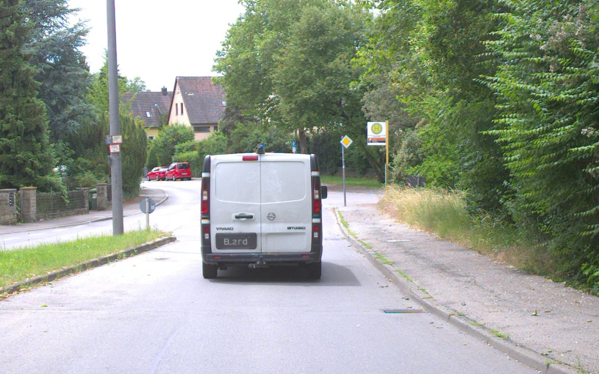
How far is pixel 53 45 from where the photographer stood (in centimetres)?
6333

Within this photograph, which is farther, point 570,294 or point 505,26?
point 505,26

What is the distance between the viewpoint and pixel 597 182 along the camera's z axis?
16.2 metres

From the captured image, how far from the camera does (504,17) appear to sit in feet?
59.2

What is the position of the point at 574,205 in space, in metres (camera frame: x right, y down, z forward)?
(4.07, 0.27, 18.61)

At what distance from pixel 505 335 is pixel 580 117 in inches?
175

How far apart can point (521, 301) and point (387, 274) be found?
6.04m

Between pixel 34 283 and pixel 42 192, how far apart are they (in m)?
33.3

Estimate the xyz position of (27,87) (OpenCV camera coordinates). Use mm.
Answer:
(-11495, -4162, 52727)

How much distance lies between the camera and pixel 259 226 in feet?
59.7

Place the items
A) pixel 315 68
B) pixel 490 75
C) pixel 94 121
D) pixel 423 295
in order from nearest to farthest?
1. pixel 423 295
2. pixel 490 75
3. pixel 94 121
4. pixel 315 68

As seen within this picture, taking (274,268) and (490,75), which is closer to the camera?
(274,268)

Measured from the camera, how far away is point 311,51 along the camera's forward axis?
78.0 meters

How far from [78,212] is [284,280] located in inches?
1398

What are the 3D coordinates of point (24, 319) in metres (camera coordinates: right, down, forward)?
(-2.98, 1.42, 13.55)

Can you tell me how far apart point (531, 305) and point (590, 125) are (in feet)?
7.44

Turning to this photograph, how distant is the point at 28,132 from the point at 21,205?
18.1 ft

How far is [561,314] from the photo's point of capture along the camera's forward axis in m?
13.4

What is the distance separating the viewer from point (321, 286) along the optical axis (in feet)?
60.6

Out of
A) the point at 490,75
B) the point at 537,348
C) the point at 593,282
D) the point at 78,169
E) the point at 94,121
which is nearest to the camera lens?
the point at 537,348

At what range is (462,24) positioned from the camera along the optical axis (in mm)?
18916

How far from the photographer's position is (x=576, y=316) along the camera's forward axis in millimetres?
13183

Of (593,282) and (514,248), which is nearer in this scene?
(593,282)
